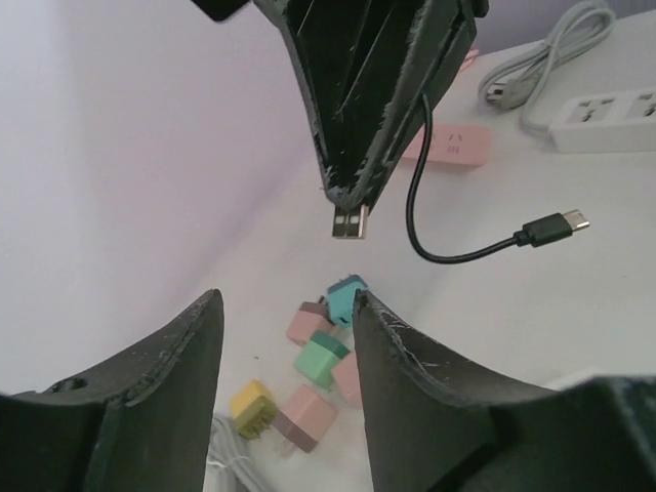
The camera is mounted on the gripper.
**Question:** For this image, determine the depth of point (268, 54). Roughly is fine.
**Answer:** 0.79 m

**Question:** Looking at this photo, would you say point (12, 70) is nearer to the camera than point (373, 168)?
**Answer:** no

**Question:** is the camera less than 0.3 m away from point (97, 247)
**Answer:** no

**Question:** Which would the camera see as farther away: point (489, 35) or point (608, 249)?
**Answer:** point (489, 35)

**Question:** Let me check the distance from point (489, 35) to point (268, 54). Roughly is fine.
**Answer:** 0.37 m

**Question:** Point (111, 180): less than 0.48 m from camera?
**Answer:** no

